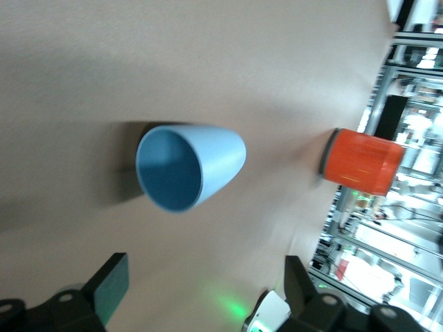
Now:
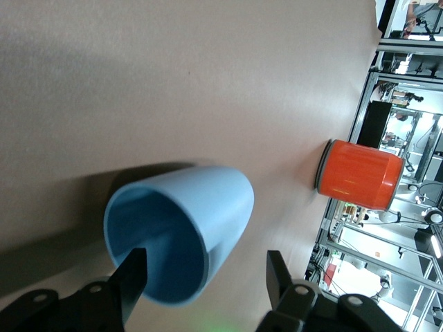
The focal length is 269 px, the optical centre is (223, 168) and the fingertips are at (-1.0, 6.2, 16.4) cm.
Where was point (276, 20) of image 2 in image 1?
[275, 16]
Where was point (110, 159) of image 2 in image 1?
[141, 112]
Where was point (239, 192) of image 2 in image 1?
[233, 149]
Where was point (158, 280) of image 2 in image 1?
[167, 193]
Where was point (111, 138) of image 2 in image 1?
[142, 98]
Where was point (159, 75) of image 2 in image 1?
[175, 57]
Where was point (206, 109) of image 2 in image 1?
[212, 86]
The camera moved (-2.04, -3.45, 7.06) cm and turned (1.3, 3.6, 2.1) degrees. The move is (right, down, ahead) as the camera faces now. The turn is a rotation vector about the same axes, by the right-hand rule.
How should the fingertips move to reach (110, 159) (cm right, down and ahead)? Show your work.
Same point in image 1: (141, 112)
Lens distortion: small
Corrected for the turn = (141, 112) rotated by (-1.3, -3.6, -2.1) degrees = (121, 121)
Disparity in y = 121 - 159 = -38 px
Pixels from centre = 121 - 168 = -47 px
Depth = (focal length * move down - pixels from centre * move ahead) / disparity = (269 * (-3.45) - (-47) * 7.06) / (-38) = (-928.05 - (-331.82)) / (-38) = -596.23 / (-38) = 15.7 cm
Right of the camera = (x - centre x) * depth / focal length = (110 - 223) * 15.7 / 269 = -6.6 cm
Down from the camera = (y - centre y) * depth / focal length = (159 - 168) * 15.7 / 269 = -0.5 cm
Offset = (right, down, depth) - fingertips = (-6.6, -0.5, 15.7) - (-1.0, 6.2, 16.4) = (-5.6, -6.7, -0.7) cm
Between the fingers? no
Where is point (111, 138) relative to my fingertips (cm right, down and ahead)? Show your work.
Same point in image 1: (142, 98)
Lens distortion: small
Corrected for the turn = (142, 98) rotated by (-1.3, -3.6, -2.1) degrees = (121, 106)
Disparity in y = 106 - 138 = -32 px
Pixels from centre = 106 - 168 = -62 px
Depth = (focal length * move down - pixels from centre * move ahead) / disparity = (269 * (-3.45) - (-62) * 7.06) / (-32) = (-928.05 - (-437.72)) / (-32) = -490.33 / (-32) = 15.3 cm
Right of the camera = (x - centre x) * depth / focal length = (111 - 223) * 15.3 / 269 = -6.4 cm
Down from the camera = (y - centre y) * depth / focal length = (138 - 168) * 15.3 / 269 = -1.7 cm
Offset = (right, down, depth) - fingertips = (-6.4, -1.7, 15.3) - (-1.0, 6.2, 16.4) = (-5.4, -7.9, -1.1) cm
Between the fingers? no
